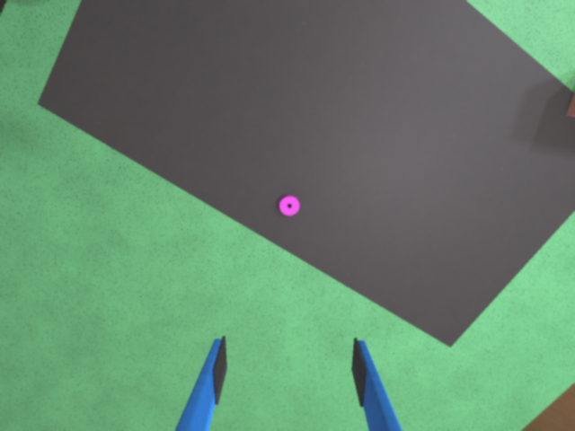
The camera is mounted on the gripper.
**Question:** How far in front of the end effector tip, along its axis, is the gear?
**Answer:** 26.1cm.

**Question:** What lateral offset separates the gear from the gripper's fingertips?
**Answer:** Right: 0.1cm.

**Question:** Side offset from my fingertips to the surface at (255, 279)?
**Answer:** Left: 4.2cm.

**Question:** Moving forward 50cm along where it's aimed, does the hand stay short of the surface at (48, 301)? True or false?
**Answer:** False.

**Question:** Would the hand remain short of the surface at (255, 279) following a 10cm forward move along its axis? True or false?
**Answer:** True.

**Question:** how far left right up down to get on the surface at (229, 83)
**Answer:** Left: 6.3cm, then up: 10.4cm.

